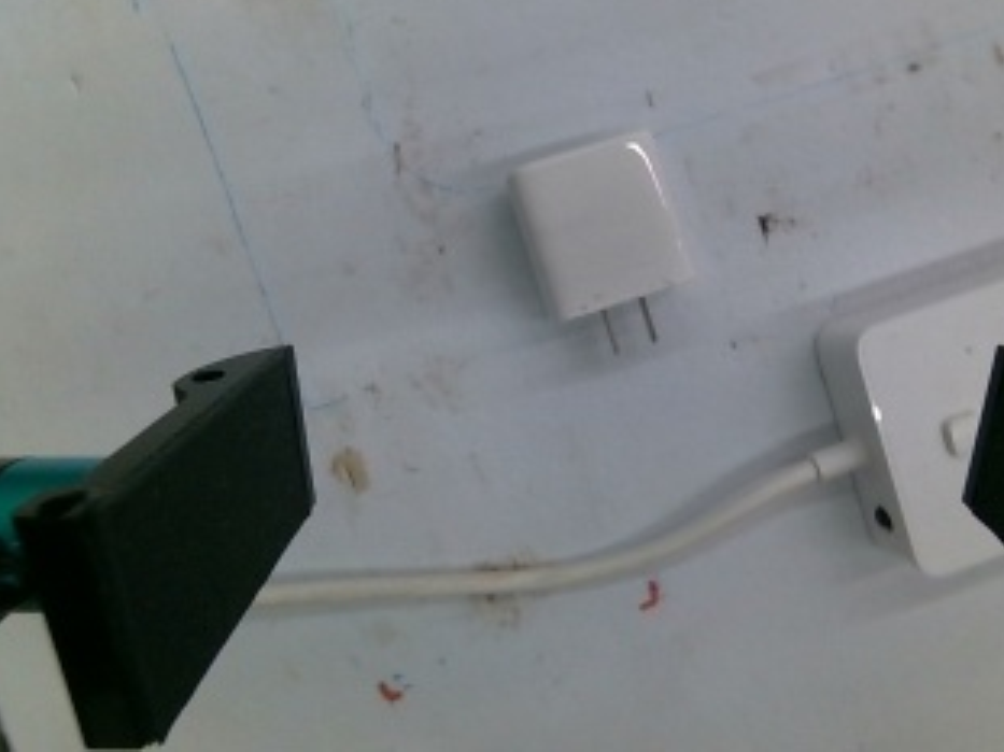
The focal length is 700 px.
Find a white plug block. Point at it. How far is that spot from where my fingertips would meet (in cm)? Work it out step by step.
Where the fingertips would meet: at (634, 411), depth ≈ 11.4 cm
White plug block: at (592, 201), depth ≈ 21.0 cm
Ahead = object depth - fingertip depth = 21.0 - 11.4 = 9.6 cm
Right of the fingertips ≈ -0.4 cm
Down from the fingertips ≈ -5.6 cm
Distance = √(ahead² + right² + down²) = √(9.6² + (-0.4)² + (-5.6)²) = 11.1 cm
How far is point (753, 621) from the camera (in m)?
0.25
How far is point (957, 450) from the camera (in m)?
0.22
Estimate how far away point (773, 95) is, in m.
0.24
